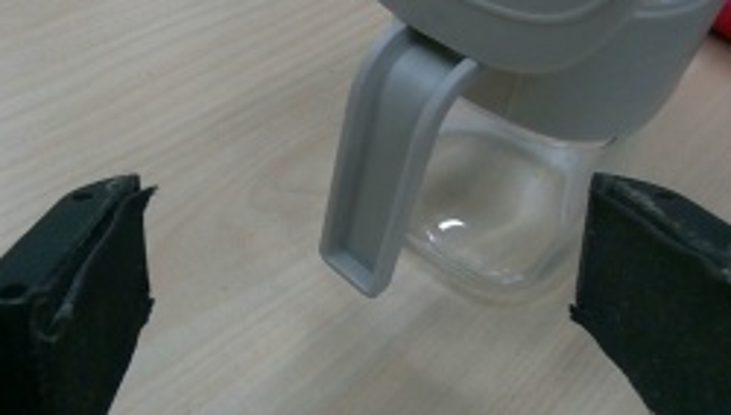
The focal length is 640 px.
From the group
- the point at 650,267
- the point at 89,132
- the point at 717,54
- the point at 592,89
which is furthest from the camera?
the point at 717,54

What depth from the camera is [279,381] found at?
0.179 metres

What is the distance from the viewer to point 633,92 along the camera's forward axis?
0.492 ft

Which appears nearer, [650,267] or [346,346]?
[650,267]

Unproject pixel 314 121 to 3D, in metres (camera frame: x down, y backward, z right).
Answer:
(-0.035, -0.256, -0.021)

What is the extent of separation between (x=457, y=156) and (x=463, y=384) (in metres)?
0.096

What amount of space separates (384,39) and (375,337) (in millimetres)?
93

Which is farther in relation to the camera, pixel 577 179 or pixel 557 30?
pixel 577 179

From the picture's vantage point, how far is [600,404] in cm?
18.8

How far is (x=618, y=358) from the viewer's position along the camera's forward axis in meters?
0.096

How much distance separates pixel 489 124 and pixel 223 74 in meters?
0.115

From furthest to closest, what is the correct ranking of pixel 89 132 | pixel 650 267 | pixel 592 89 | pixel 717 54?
1. pixel 717 54
2. pixel 89 132
3. pixel 592 89
4. pixel 650 267

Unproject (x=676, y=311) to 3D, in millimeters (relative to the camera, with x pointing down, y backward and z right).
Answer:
(13, -82, 38)

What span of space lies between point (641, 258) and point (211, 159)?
17.5 cm

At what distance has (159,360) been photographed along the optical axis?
0.178 metres

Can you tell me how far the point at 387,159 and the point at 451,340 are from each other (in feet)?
0.236

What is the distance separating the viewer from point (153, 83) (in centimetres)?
26.0

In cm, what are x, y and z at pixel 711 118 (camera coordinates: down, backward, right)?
(-4.0, -28.9, 15.2)

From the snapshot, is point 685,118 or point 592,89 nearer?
point 592,89

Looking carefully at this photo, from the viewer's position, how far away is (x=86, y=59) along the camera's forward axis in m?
0.265

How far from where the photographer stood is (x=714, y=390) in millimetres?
77

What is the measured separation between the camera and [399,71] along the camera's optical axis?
5.57 inches

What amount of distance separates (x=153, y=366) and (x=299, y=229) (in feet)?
0.217
